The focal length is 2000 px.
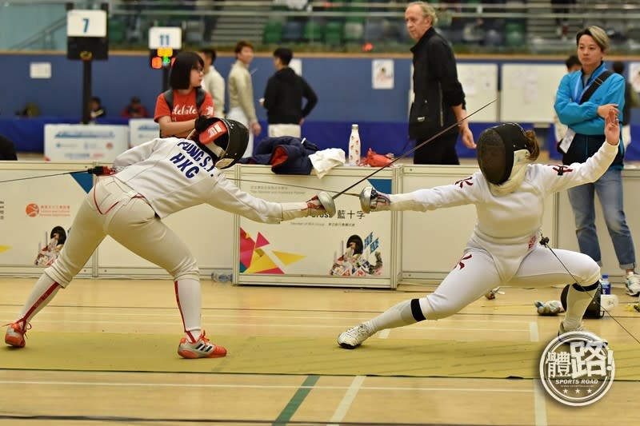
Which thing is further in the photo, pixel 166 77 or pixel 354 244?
pixel 166 77

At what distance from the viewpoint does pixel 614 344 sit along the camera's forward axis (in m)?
11.1

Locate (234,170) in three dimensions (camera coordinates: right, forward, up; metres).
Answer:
(-0.66, 15.23, 0.32)

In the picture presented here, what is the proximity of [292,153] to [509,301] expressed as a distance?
199cm

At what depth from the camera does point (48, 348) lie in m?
10.8

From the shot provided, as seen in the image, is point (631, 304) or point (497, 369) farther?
point (631, 304)

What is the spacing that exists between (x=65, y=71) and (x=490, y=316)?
30.7m

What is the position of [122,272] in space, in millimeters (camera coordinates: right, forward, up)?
(-1574, 15886, -477)

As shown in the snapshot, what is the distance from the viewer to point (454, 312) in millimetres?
10340

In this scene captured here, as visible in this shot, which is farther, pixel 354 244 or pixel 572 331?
pixel 354 244

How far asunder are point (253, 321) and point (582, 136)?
10.7 feet

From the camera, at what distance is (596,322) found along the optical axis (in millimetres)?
12593

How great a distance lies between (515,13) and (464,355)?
30.8 m

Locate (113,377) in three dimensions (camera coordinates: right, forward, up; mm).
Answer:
(-981, 9475, -781)

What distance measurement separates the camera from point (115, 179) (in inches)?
407

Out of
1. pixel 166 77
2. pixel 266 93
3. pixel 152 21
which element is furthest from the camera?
pixel 152 21

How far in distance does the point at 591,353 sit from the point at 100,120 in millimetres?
28712

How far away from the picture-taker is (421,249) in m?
15.5

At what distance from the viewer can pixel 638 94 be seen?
41.3m

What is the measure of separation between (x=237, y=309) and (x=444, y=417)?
5358 mm

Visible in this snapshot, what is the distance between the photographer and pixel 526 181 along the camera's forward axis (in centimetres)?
1036

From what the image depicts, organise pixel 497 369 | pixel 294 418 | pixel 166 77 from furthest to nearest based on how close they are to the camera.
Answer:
pixel 166 77, pixel 497 369, pixel 294 418

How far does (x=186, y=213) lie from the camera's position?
15.7m
